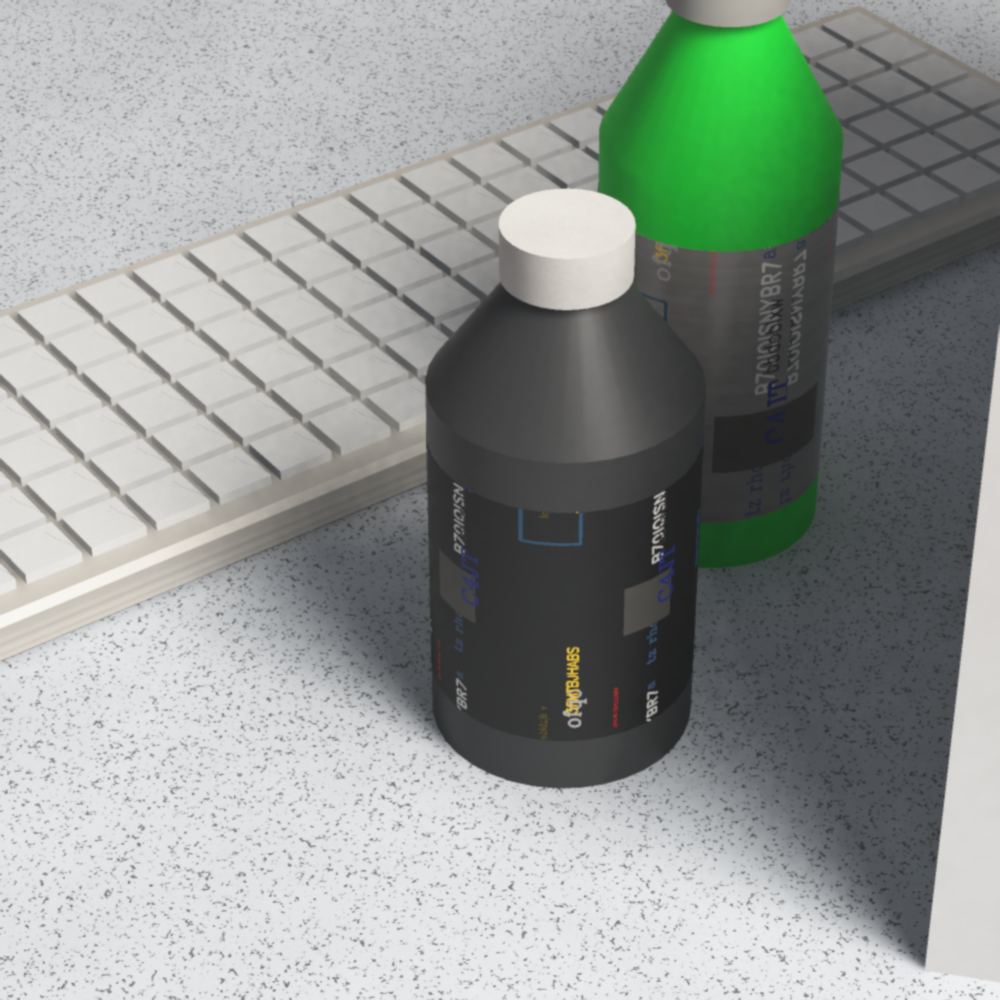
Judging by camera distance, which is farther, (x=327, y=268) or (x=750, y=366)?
(x=327, y=268)

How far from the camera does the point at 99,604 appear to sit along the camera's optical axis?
2.432 ft

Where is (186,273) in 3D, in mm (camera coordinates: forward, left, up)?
(850, 92, 66)

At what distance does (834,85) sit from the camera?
3.092 feet

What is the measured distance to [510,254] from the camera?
63.4cm

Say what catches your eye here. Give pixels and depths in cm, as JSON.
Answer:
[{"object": "keyboard", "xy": [345, 319], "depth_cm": 83.6}]

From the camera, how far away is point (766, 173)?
2.287ft

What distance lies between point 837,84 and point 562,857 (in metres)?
0.358

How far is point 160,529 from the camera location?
0.754m

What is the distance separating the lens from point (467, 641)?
2.229 ft

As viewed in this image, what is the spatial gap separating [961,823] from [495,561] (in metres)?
0.120

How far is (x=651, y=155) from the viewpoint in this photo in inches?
27.61

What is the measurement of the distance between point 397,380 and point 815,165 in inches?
6.09

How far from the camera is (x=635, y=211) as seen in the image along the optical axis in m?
0.710

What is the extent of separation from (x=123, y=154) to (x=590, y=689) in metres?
0.339

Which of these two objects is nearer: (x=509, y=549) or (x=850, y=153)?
(x=509, y=549)

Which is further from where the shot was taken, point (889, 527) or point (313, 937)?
point (889, 527)

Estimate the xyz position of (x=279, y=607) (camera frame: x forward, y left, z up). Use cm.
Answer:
(75.1, 5.7, -2.8)
